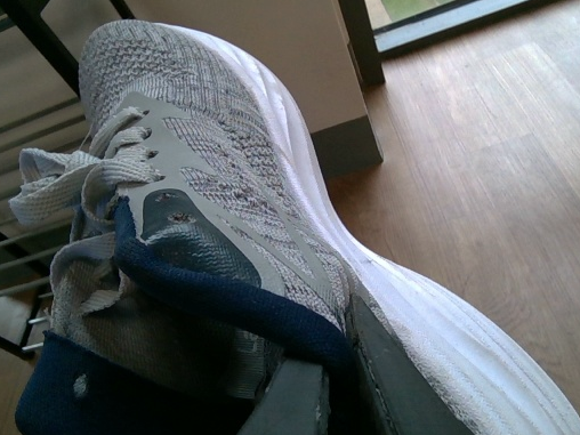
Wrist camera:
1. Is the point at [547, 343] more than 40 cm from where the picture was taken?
yes
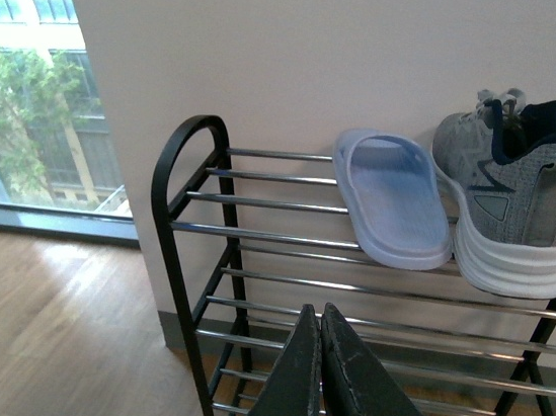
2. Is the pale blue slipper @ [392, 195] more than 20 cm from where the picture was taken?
yes
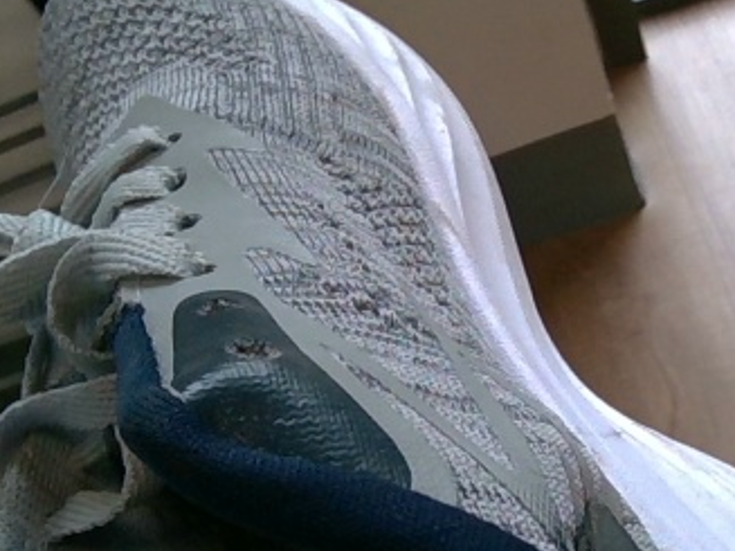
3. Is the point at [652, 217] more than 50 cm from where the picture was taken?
yes
